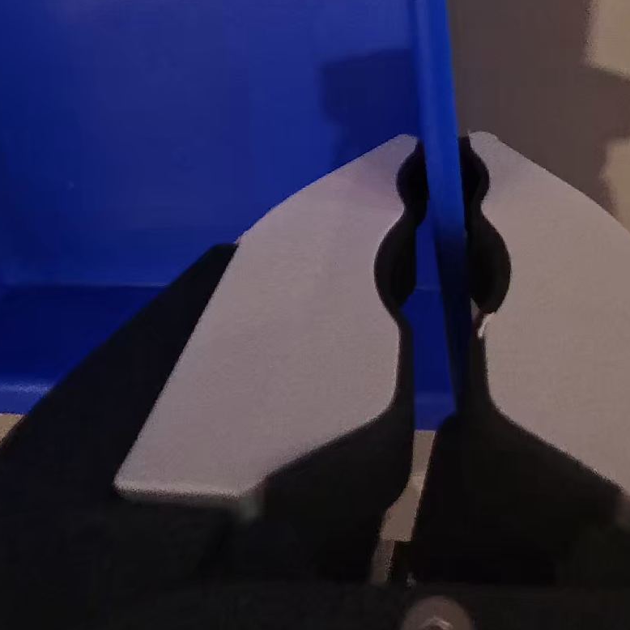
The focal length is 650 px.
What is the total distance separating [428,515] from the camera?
11.51 inches

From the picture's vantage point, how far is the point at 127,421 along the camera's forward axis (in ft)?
0.257

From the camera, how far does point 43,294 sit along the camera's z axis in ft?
0.879

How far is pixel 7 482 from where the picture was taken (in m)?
0.075

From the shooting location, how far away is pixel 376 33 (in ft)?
0.572

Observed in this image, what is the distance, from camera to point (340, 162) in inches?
8.07
